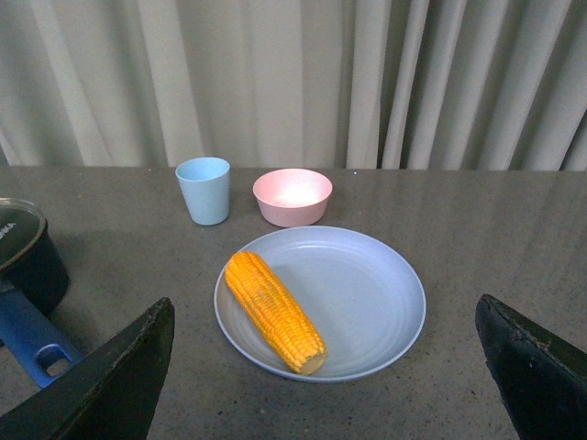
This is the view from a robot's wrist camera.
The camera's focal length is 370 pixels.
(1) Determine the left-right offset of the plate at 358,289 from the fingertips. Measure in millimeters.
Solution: 67 mm to the right.
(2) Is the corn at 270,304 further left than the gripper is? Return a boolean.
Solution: True
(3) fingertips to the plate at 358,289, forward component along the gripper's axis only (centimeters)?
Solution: Approx. 25.8 cm.
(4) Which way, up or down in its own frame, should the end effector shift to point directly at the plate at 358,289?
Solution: Down.
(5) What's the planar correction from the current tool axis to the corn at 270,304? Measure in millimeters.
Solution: 31 mm to the left, 173 mm down.
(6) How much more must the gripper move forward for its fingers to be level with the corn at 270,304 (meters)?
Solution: Approx. 0.189 m.
